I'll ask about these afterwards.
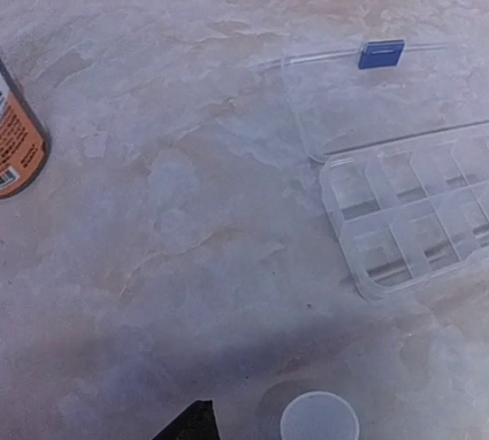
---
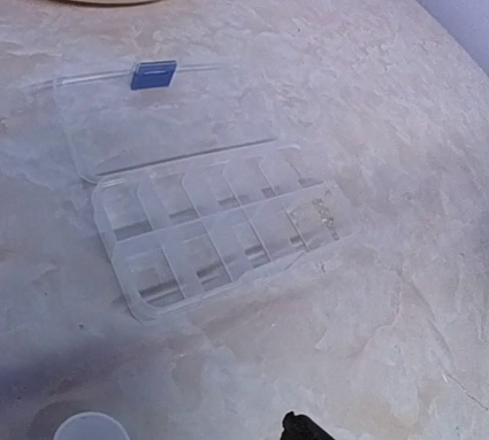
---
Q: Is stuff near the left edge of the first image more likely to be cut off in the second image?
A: yes
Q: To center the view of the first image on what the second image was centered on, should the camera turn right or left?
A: right
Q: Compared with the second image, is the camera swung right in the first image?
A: no
